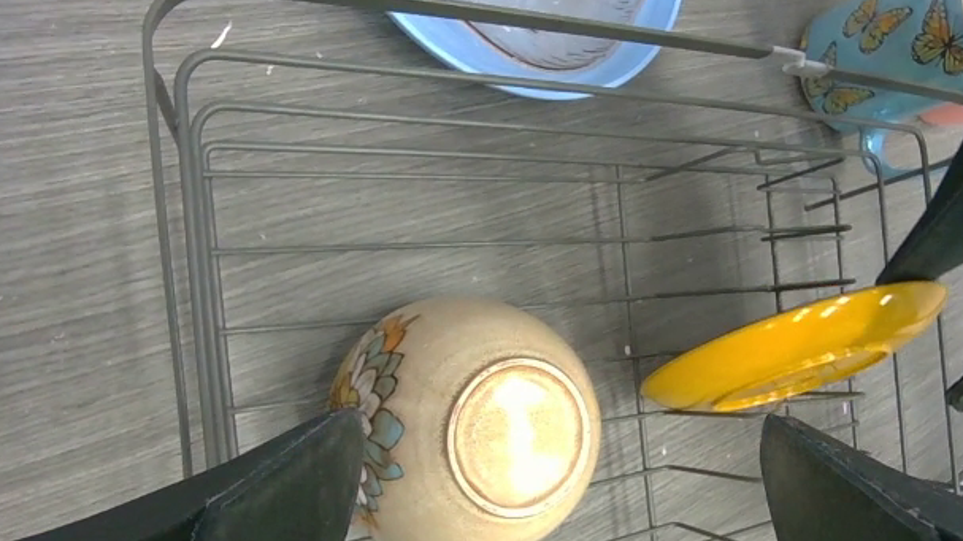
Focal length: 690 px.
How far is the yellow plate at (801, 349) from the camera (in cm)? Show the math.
Physical size ≈ 13.2 cm
Edge pixels: (652, 399), (944, 302)
Size in the image = √((944 - 652)² + (399 - 302)²) = 308 px
Distance = focal length × physical size / size in the image = 690 × 13.2 / 308 = 29.6 cm
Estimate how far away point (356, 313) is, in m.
0.307
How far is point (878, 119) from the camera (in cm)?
44.0
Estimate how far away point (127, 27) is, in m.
0.266
